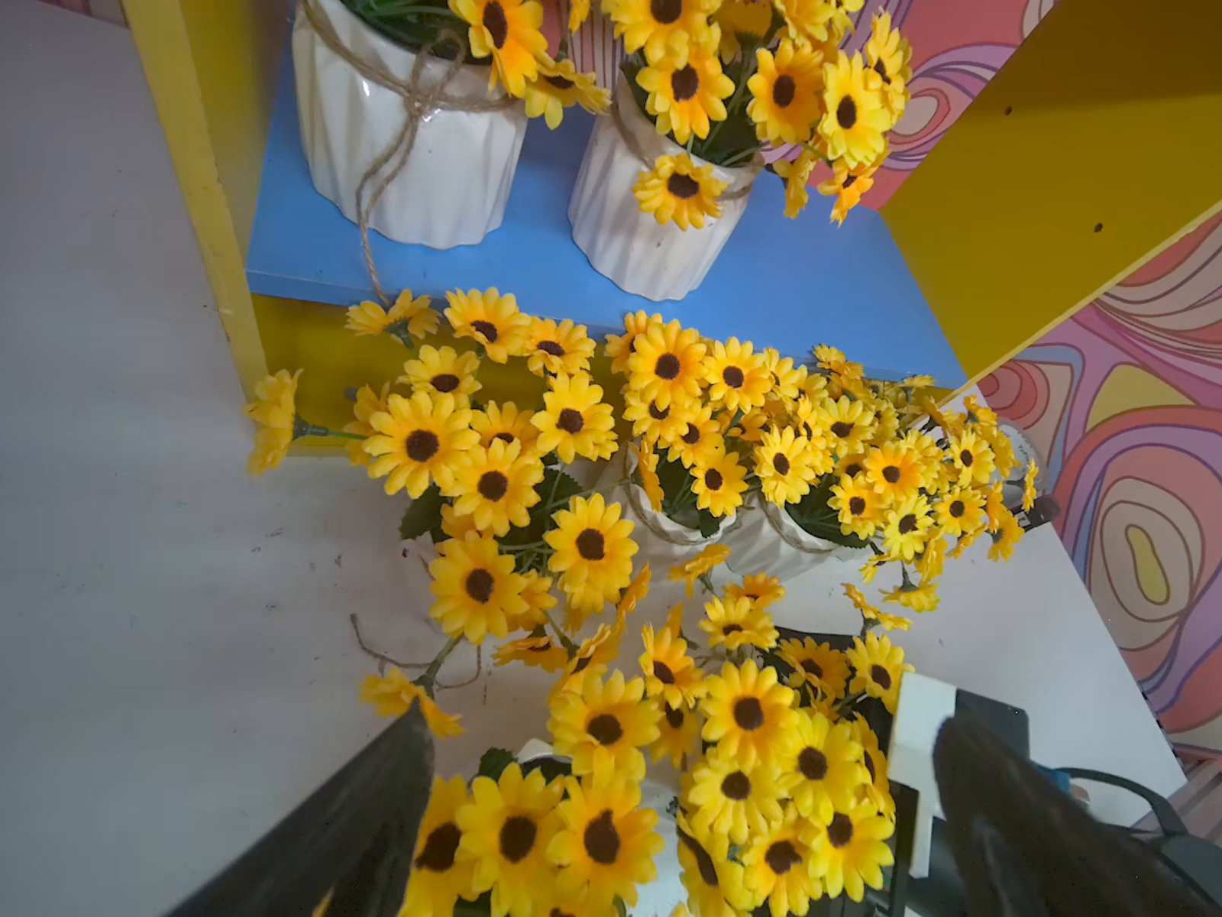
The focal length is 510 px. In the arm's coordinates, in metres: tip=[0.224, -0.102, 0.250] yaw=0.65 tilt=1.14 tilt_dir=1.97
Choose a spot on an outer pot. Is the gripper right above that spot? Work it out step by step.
Outer pot: pixel (441, 208)
Spot straight below the gripper: (548, 778)
Offset right in the image ~ -0.083 m
Offset up in the image ~ 0.201 m
Image right, in the arm's axes = (cos(yaw), sin(yaw)) = (cos(0.65), sin(0.65)) = (0.796, 0.605)
Image up, in the arm's axes = (-sin(yaw), cos(yaw)) = (-0.605, 0.796)
Move = offset right * image right + offset up * image up = -0.083 * (0.796, 0.605) + 0.201 * (-0.605, 0.796) = (-0.188, 0.110) m
Target = tip + move = (0.224, -0.102) + (-0.188, 0.110) = (0.036, 0.008) m
Distance to move = sqrt((-0.188)**2 + 0.110**2) = 0.218 m
Lined up (within 0.02 m)? 0.218 >= 0.02, so no
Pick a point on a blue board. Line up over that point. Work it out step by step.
Blue board: pixel (807, 281)
Spot straight below the gripper: (548, 778)
Offset right in the image ~ 0.157 m
Offset up in the image ~ 0.311 m
Image right, in the arm's axes = (cos(yaw), sin(yaw)) = (cos(0.65), sin(0.65)) = (0.796, 0.605)
Image up, in the arm's axes = (-sin(yaw), cos(yaw)) = (-0.605, 0.796)
Move = offset right * image right + offset up * image up = 0.157 * (0.796, 0.605) + 0.311 * (-0.605, 0.796) = (-0.063, 0.343) m
Target = tip + move = (0.224, -0.102) + (-0.063, 0.343) = (0.161, 0.241) m
Distance to move = sqrt((-0.063)**2 + 0.343**2) = 0.349 m
Lined up before the move (within 0.02 m)? 0.349 >= 0.02, so no
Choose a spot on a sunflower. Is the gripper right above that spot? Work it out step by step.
Sunflower: pixel (690, 87)
Spot straight below the gripper: (548, 778)
Offset right in the image ~ -0.003 m
Offset up in the image ~ 0.214 m
Image right, in the arm's axes = (cos(yaw), sin(yaw)) = (cos(0.65), sin(0.65)) = (0.796, 0.605)
Image up, in the arm's axes = (-sin(yaw), cos(yaw)) = (-0.605, 0.796)
Move = offset right * image right + offset up * image up = -0.003 * (0.796, 0.605) + 0.214 * (-0.605, 0.796) = (-0.132, 0.169) m
Target = tip + move = (0.224, -0.102) + (-0.132, 0.169) = (0.092, 0.067) m
Distance to move = sqrt((-0.132)**2 + 0.169**2) = 0.214 m
Lined up (within 0.02 m)? 0.214 >= 0.02, so no
